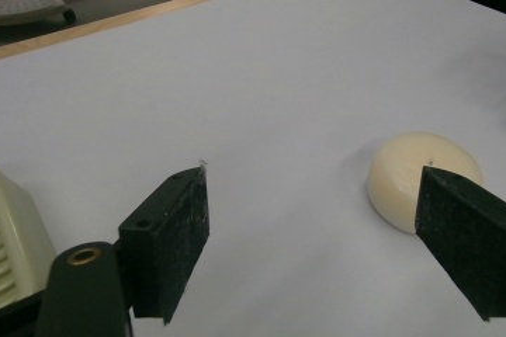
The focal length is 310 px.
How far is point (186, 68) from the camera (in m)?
0.30
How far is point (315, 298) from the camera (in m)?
0.17
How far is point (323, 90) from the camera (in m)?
0.28
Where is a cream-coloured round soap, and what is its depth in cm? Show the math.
Position in the image: (416, 150)
Endpoints: (374, 206), (458, 145)
Span in the image = sqrt((458 - 374)^2 + (206 - 145)^2) = 104 px
Real span ≈ 6.7 cm
Depth = focal length * real span / span in the image = 310 * 6.7 / 104 = 20.0 cm
